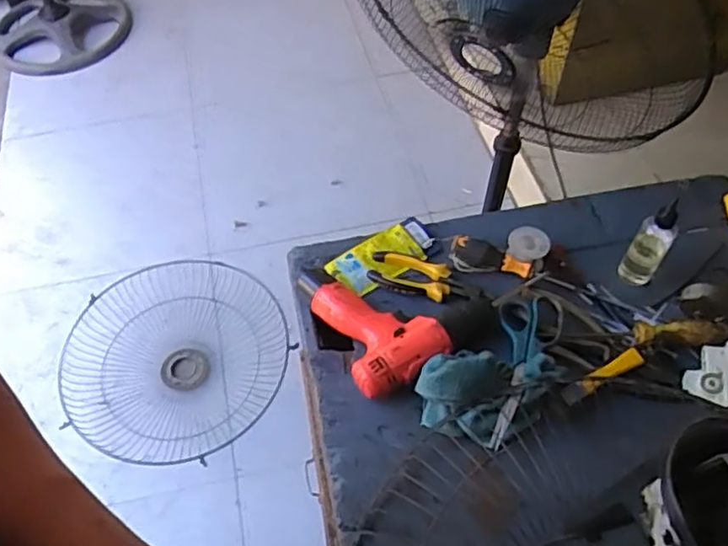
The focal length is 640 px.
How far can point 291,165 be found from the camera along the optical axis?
2099 mm

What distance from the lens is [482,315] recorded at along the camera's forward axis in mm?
799

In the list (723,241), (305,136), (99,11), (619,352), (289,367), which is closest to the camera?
(619,352)

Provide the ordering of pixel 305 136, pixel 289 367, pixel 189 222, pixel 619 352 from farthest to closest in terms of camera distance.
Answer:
pixel 305 136 > pixel 189 222 > pixel 289 367 > pixel 619 352

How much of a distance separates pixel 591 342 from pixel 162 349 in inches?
43.76

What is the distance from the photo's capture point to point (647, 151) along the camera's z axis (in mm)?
1596

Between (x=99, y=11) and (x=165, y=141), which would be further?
(x=99, y=11)

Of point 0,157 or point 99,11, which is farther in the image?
point 99,11

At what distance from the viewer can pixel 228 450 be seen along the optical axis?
1375 millimetres

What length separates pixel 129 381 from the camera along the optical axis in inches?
59.36

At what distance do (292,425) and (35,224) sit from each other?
0.98 meters

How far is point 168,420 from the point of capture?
144.3cm

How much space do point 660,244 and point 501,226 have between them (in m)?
0.19

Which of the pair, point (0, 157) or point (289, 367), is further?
point (0, 157)

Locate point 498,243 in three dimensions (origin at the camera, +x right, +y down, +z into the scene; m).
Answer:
(0.179, -0.039, 0.864)

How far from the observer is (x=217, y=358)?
5.075ft

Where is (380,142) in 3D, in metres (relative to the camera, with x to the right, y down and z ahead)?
(0.050, -0.410, 2.011)

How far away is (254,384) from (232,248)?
1.546 feet

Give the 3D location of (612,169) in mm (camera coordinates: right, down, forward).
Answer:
(622, -259, 1634)

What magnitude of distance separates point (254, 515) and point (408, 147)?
1185 millimetres

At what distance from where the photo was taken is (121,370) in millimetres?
1531

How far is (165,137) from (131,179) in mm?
197

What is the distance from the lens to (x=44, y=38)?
2.31 metres
